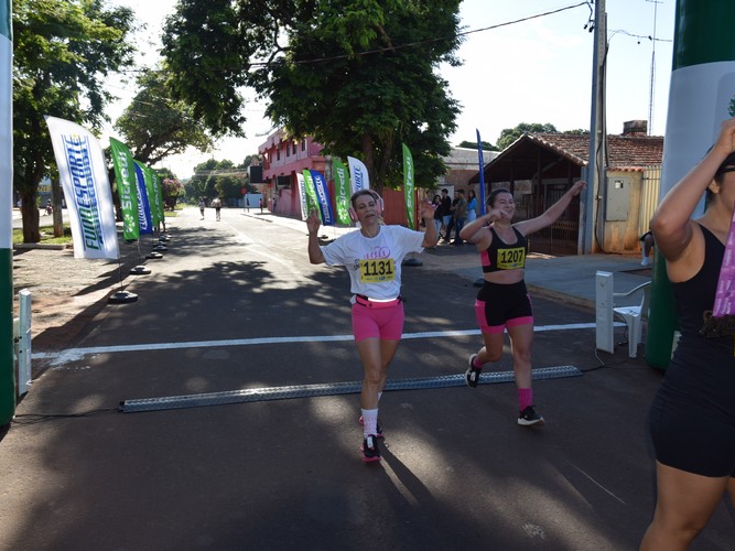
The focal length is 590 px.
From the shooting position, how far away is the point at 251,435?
4.50 meters

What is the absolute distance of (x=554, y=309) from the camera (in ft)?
33.2

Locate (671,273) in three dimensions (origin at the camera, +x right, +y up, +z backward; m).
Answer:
(1.08, 0.01, -2.12)

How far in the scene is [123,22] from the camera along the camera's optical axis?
28558 millimetres

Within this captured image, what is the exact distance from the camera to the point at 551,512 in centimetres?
341

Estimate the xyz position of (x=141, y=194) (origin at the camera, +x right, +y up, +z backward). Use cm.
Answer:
(-732, 263, -1903)

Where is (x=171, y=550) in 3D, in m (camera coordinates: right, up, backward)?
(-1.01, -1.41, -3.01)

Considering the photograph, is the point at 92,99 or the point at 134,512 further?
the point at 92,99

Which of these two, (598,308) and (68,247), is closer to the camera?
(598,308)

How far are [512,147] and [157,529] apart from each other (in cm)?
2101

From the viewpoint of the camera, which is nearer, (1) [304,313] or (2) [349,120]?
(1) [304,313]

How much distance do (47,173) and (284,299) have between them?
16.5 m

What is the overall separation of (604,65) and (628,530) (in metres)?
15.8

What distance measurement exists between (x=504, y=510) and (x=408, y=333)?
468 centimetres

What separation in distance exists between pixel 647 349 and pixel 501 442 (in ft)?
9.09

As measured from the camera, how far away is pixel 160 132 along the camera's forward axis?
41526mm

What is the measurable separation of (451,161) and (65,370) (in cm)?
3497

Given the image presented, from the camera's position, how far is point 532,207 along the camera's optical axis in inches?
923

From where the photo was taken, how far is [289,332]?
808 cm

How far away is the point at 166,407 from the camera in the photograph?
5.08 m

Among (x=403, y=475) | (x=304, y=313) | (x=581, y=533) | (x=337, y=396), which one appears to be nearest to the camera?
(x=581, y=533)

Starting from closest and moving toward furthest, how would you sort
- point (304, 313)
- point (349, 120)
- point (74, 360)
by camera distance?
point (74, 360) → point (304, 313) → point (349, 120)

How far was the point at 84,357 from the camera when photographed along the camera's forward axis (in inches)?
265
